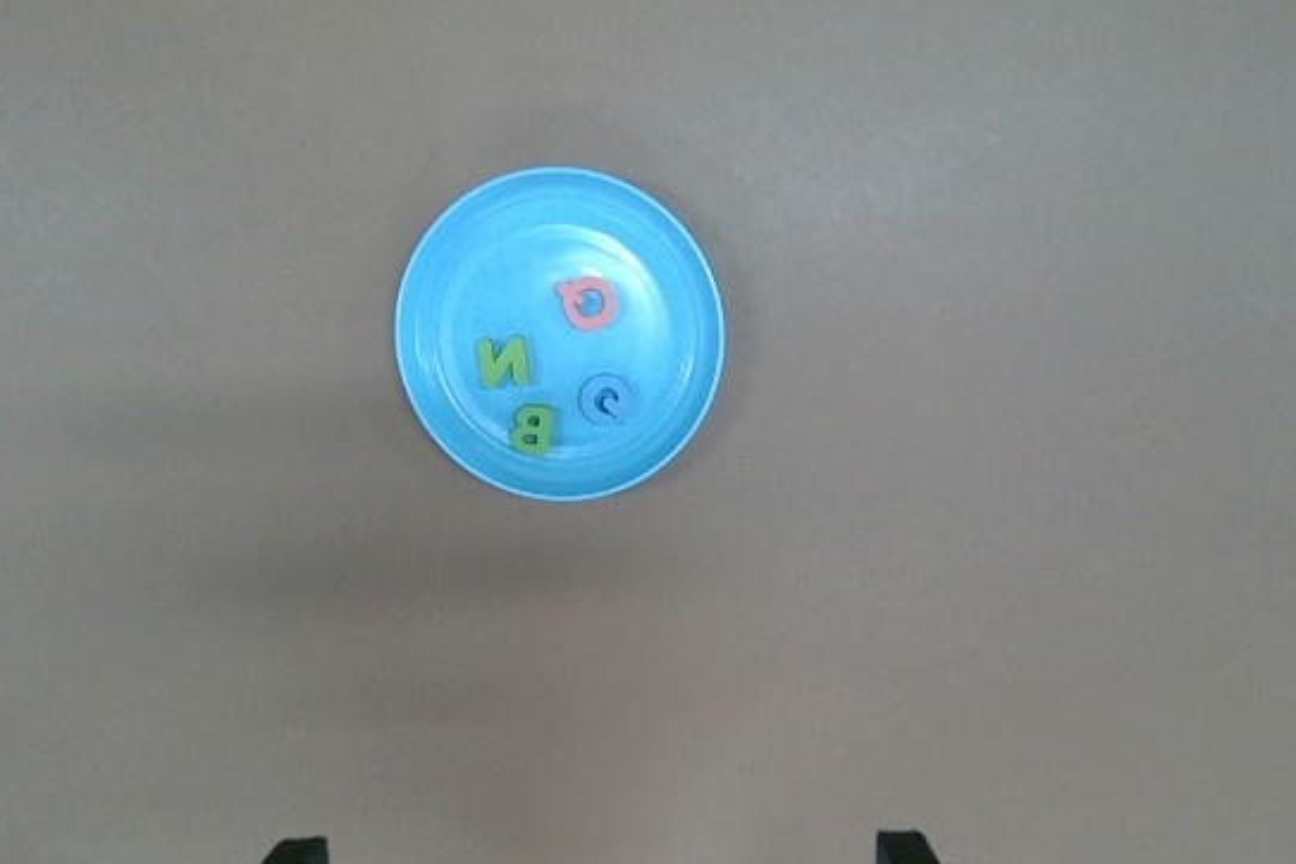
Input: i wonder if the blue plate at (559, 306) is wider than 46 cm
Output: No.
